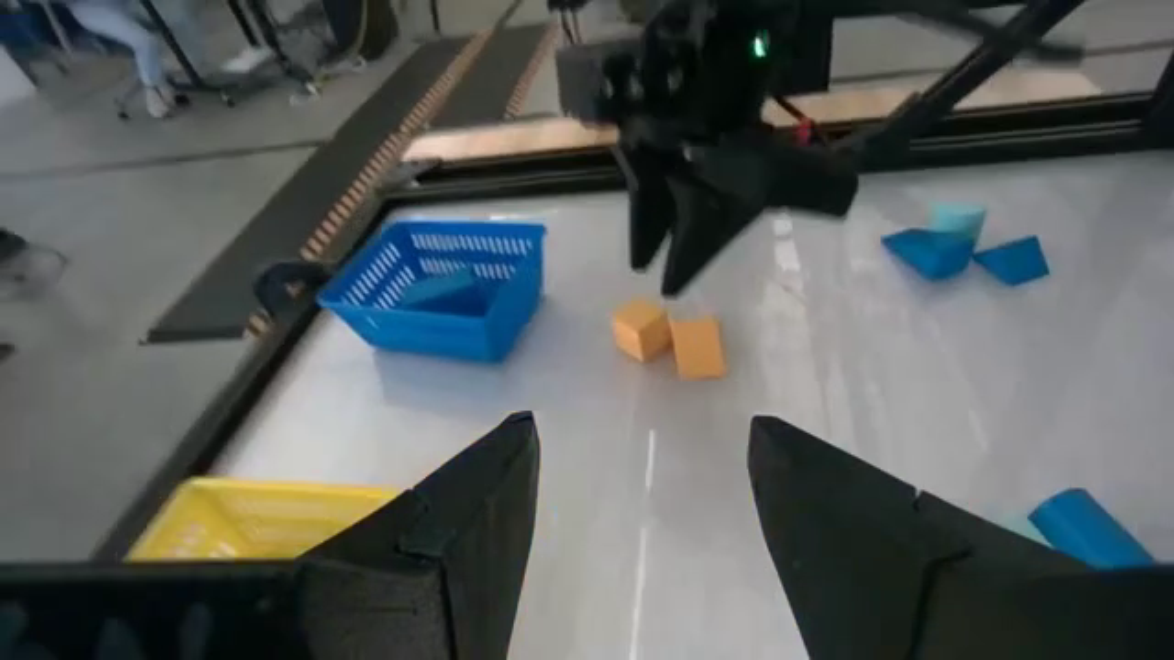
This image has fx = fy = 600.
Edge to edge, how wide is the orange block @ [642, 332] (m)? Roughly is fine.
0.04 metres
How much distance separates the camera from the pale teal block @ [956, 219] (m)? Roughly is fine.
0.44 metres
What is the depth value of the orange block @ [642, 332] (m)? Roughly is fine.
0.41 metres
